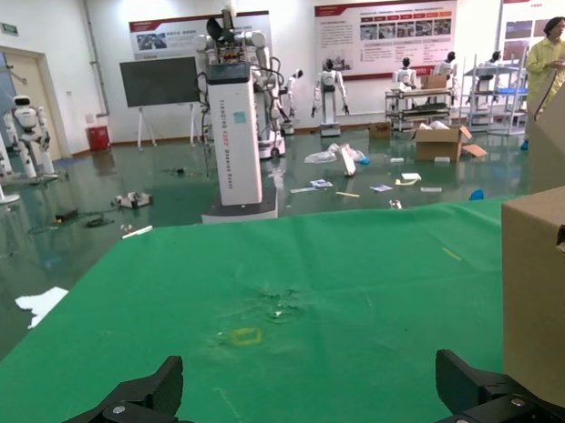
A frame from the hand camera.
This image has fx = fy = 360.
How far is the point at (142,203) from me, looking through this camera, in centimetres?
about 370.5 centimetres
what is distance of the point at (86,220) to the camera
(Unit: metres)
about 3.341 metres
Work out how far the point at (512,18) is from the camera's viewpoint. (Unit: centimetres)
about 568.5 centimetres
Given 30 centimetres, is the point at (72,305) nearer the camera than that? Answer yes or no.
no
